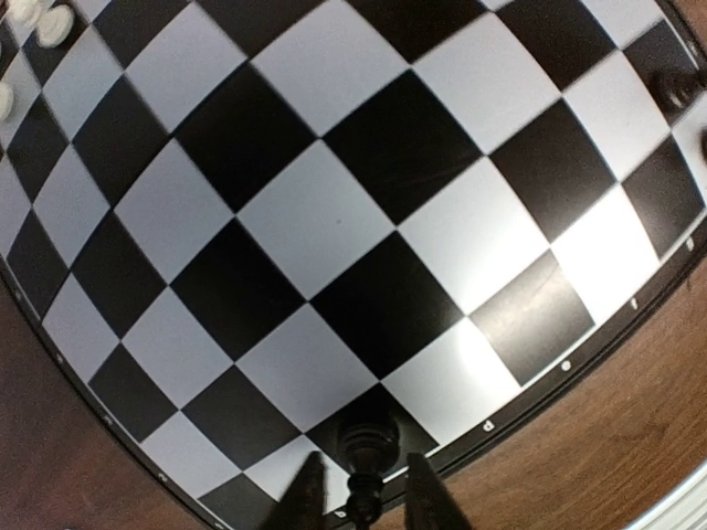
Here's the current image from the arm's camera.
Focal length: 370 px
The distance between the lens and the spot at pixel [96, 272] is 10.4 centimetres.
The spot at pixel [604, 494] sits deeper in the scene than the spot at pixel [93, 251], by 3.1 centimetres.
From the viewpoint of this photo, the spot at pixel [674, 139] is 8.8 centimetres away.
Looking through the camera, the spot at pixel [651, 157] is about 9.0 centimetres away.
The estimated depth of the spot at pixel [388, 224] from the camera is 9.8 centimetres.
